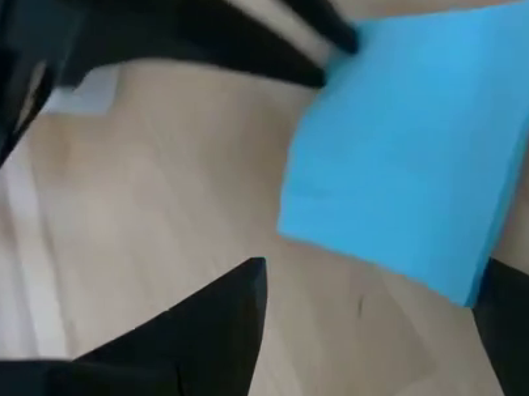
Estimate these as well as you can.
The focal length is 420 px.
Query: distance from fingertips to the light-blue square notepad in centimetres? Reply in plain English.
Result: Close to 4.5 cm.
